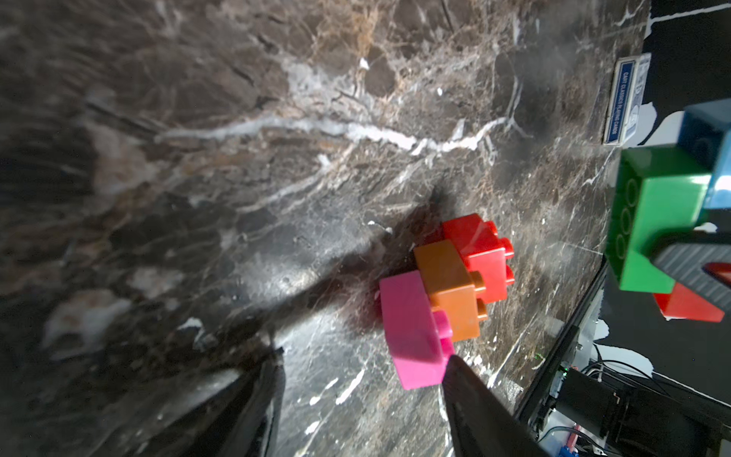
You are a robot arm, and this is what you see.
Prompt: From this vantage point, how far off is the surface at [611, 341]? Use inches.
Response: 24 in.

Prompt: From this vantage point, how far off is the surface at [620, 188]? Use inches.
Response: 5 in.

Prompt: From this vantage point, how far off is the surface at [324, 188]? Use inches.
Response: 4 in.

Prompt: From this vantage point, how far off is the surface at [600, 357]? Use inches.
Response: 25 in.

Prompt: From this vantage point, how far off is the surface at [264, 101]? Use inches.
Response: 3 in.

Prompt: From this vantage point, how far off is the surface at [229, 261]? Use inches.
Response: 3 in.

